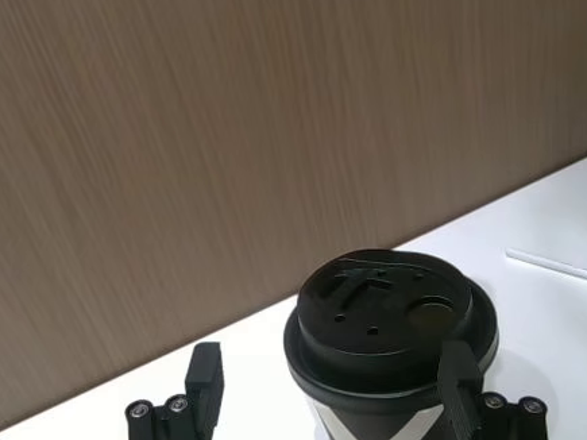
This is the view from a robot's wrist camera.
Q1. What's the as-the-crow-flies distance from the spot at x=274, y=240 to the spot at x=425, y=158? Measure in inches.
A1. 5.7 inches

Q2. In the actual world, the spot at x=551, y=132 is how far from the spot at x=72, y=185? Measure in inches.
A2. 16.5 inches

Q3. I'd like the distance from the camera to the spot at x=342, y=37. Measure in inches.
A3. 14.7 inches

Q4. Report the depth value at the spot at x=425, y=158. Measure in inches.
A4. 17.4 inches

